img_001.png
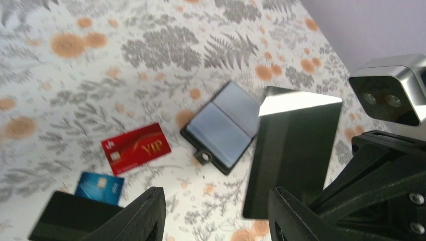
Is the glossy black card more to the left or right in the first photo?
right
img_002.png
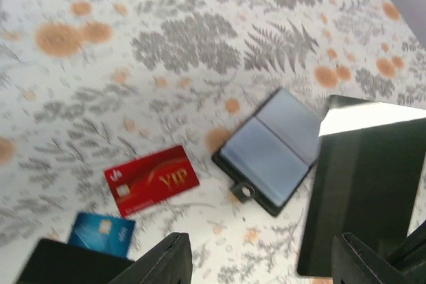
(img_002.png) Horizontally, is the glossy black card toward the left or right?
right
